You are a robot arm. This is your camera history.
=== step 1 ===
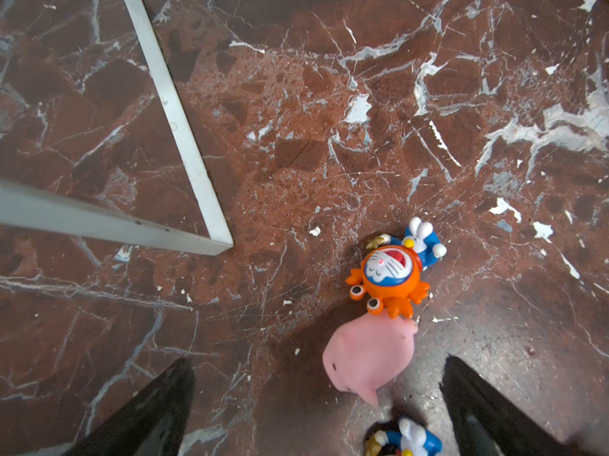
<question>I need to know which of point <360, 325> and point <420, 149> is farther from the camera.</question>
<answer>Point <420, 149></answer>
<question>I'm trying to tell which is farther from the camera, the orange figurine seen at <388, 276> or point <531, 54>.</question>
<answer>Point <531, 54></answer>
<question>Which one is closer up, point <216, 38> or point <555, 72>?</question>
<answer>Point <555, 72></answer>
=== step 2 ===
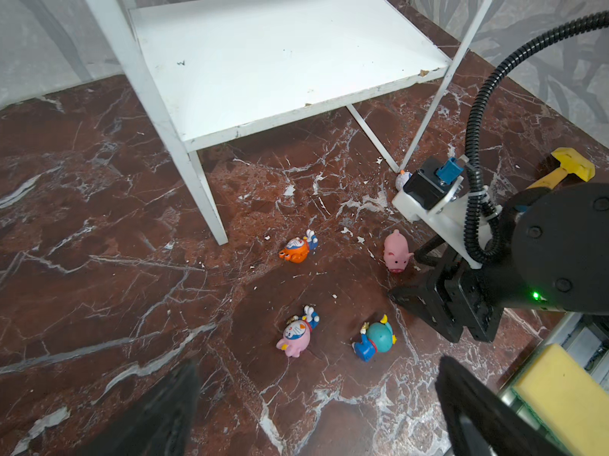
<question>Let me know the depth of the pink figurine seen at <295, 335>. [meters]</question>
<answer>~0.268 m</answer>
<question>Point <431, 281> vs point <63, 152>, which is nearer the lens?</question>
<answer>Point <431, 281></answer>
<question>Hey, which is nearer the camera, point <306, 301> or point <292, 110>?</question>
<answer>Point <292, 110></answer>
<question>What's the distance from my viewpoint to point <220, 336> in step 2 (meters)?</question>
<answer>~0.293 m</answer>
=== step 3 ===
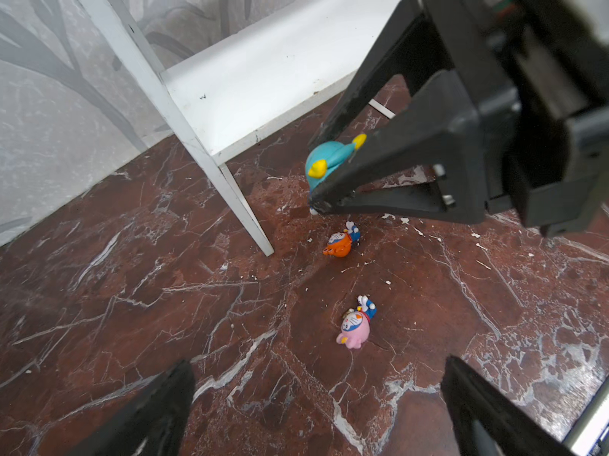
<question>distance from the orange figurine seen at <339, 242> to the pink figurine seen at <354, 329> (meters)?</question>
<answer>~0.095 m</answer>
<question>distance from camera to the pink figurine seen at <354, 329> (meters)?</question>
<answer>~0.252 m</answer>
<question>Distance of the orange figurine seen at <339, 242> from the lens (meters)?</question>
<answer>~0.305 m</answer>
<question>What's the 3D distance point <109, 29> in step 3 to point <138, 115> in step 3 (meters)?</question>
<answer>~0.490 m</answer>
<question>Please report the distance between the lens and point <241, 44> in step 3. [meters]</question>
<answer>~0.318 m</answer>
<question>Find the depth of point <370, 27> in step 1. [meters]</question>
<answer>~0.170 m</answer>
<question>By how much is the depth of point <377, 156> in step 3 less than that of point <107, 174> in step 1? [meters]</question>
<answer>0.088 m</answer>
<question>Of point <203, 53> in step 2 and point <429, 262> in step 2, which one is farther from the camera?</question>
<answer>Point <429, 262> in step 2</answer>
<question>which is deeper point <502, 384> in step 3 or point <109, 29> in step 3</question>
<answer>Point <502, 384> in step 3</answer>
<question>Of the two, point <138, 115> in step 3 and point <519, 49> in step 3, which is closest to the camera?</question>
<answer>Point <519, 49> in step 3</answer>
